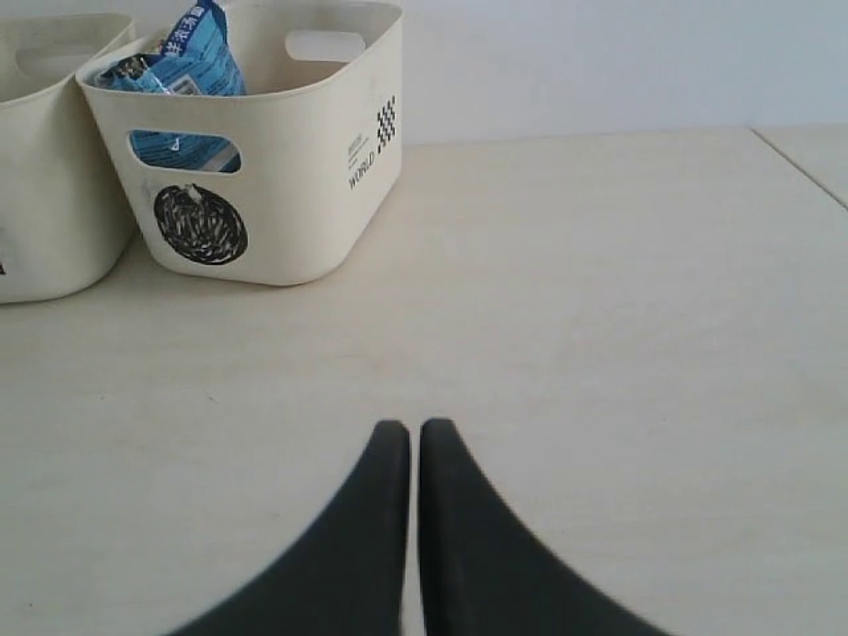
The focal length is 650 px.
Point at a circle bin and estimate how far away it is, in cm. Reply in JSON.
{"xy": [306, 199], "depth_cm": 43.1}
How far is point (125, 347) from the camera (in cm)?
42.4
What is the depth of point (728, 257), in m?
0.485
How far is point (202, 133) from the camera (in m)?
0.394
